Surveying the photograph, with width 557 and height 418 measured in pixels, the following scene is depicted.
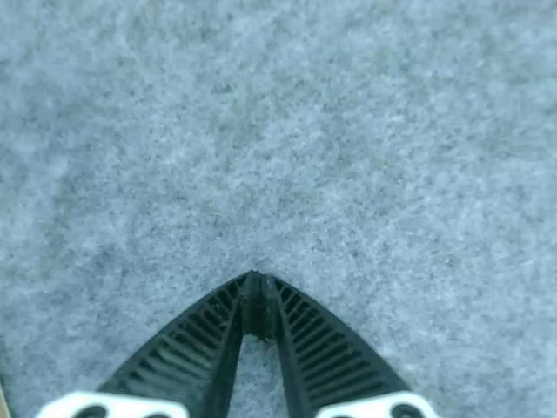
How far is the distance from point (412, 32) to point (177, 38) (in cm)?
6.7

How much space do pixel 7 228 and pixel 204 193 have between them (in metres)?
0.07

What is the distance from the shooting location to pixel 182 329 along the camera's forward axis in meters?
0.10

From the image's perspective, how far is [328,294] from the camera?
0.12 m

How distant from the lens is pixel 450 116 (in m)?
0.11

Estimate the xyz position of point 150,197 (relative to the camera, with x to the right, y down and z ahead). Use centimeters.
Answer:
(-4.2, -0.4, 12.0)

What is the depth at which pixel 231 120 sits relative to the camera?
0.12 meters

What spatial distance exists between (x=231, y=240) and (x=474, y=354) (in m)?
0.08

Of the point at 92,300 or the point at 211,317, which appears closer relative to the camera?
the point at 211,317

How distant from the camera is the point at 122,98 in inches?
4.67

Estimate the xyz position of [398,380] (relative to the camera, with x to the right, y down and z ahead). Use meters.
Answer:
(0.023, 0.036, 0.083)

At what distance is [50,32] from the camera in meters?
0.12

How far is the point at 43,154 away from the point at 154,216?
0.04 m

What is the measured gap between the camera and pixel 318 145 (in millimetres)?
114

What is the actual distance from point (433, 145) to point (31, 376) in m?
0.15

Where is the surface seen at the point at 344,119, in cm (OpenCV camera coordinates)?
(1.6, -2.6, 11.2)

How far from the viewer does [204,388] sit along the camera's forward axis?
79 mm

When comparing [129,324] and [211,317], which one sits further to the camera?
[129,324]

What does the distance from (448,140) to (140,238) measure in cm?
9.5

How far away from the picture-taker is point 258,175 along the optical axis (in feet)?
0.38

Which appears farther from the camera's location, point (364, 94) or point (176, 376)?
point (364, 94)
